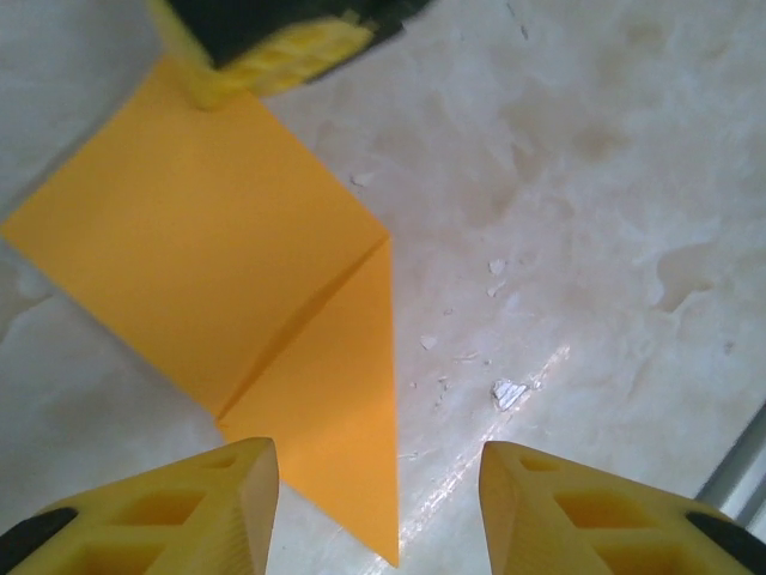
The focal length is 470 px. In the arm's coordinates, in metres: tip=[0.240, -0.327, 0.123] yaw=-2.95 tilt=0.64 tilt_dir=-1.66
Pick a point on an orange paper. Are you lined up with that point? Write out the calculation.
Orange paper: pixel (195, 228)
Spot straight below the gripper: (331, 417)
Error right in the picture ≈ -0.050 m
Error up in the picture ≈ 0.066 m
Picture right, in the arm's axes = (cos(yaw), sin(yaw)) = (cos(-2.95), sin(-2.95)) = (-0.982, -0.190)
Picture up, in the arm's axes = (-sin(yaw), cos(yaw)) = (0.190, -0.982)
Move = error right × picture right + error up × picture up = -0.050 × (-0.982, -0.190) + 0.066 × (0.190, -0.982) = (0.062, -0.055) m
New position = tip + move = (0.240, -0.327) + (0.062, -0.055) = (0.302, -0.382) m
Distance to move = √(0.062² + (-0.055)²) = 0.083 m
Lined up (within 0.02 m)? 0.083 ≥ 0.02, so no
